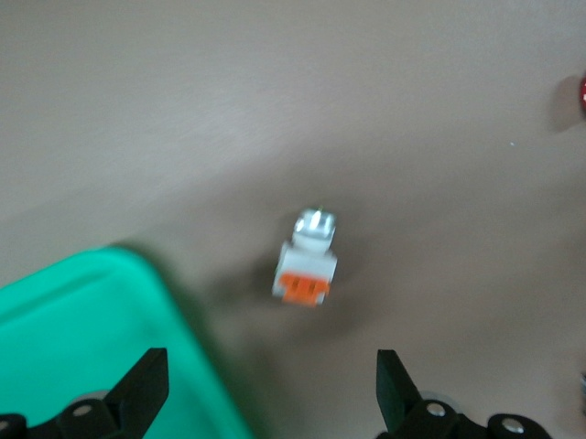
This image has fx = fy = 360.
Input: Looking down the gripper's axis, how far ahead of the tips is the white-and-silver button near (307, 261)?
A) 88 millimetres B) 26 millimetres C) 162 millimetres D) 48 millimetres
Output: A)
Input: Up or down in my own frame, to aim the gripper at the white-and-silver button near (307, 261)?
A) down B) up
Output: B)
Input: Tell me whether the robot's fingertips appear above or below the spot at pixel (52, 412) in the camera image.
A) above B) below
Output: A)
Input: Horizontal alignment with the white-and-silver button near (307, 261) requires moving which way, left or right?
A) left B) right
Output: B)
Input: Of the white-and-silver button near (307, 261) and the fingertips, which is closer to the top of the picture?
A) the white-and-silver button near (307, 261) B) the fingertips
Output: A)
